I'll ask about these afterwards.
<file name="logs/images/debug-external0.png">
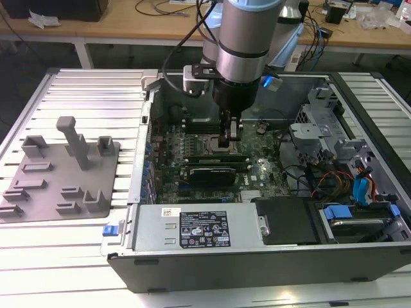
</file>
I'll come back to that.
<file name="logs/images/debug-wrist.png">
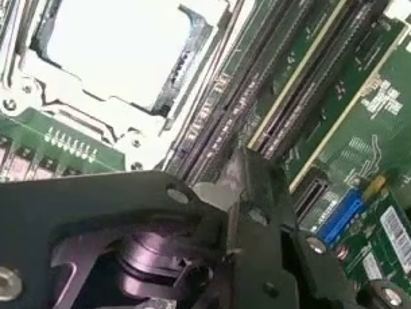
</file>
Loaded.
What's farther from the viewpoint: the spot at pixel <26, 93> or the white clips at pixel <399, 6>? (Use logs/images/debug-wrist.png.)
the spot at pixel <26, 93>
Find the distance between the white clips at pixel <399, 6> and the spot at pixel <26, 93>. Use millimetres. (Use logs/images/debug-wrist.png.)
~138 millimeters
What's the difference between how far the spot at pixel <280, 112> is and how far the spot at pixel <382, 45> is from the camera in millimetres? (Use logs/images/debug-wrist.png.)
~35 millimeters
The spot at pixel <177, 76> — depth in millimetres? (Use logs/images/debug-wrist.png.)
~204 millimeters
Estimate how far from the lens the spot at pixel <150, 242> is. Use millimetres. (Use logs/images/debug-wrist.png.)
~113 millimeters
